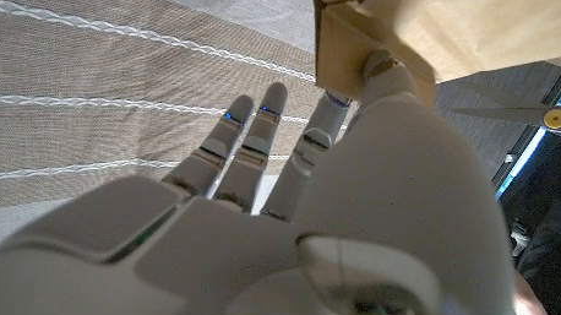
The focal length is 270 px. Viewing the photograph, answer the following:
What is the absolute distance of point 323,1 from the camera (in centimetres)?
11.0

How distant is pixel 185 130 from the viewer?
0.559 meters

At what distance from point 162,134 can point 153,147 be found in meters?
0.028

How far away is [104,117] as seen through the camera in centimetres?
47.5

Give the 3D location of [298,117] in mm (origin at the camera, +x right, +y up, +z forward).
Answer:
(51, 100, 725)

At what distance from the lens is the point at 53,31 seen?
1.282 ft

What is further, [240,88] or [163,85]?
[240,88]

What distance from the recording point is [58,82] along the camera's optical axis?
421 millimetres

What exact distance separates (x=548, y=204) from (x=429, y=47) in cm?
171.2

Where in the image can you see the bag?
(505, 5)

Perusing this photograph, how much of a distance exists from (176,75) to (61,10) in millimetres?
159

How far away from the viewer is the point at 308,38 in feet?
2.051

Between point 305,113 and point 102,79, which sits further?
point 305,113

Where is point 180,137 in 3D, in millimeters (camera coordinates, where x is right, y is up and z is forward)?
(-191, 36, 561)

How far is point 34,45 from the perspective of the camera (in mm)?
388

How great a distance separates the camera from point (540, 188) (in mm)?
1289

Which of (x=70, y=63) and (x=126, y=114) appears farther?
(x=126, y=114)

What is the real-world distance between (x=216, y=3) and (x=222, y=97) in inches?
6.32
